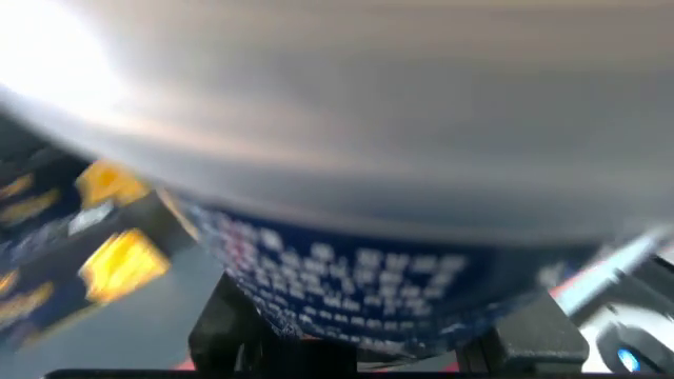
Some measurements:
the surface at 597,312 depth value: 40.3 cm
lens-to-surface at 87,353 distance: 33.7 cm
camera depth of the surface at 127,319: 35.6 cm
